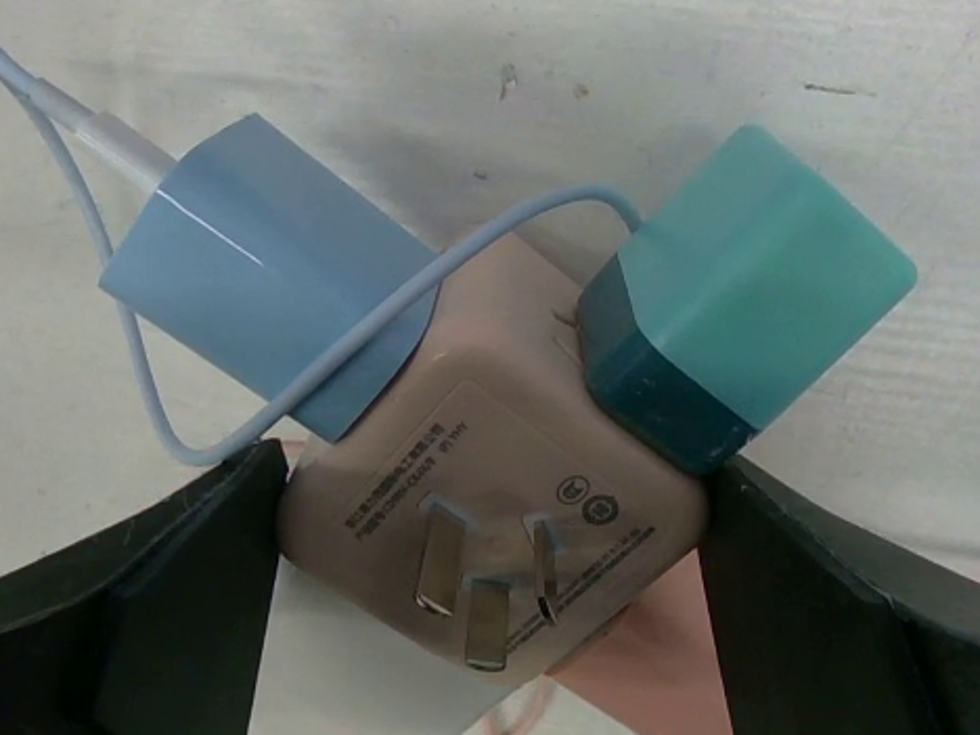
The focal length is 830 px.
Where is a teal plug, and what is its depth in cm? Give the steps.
Pixel: (740, 292)
Opposite edges: (616, 418), (839, 194)
Size in pixels = √((839 − 616)² + (418 − 194)²) = 316 px
Physical size ≈ 4.4 cm
Depth = focal length × physical size ÷ size in pixels = 830 × 4.4 ÷ 316 = 11.6 cm
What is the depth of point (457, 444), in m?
0.125
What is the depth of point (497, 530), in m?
0.131
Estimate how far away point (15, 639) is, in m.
0.066
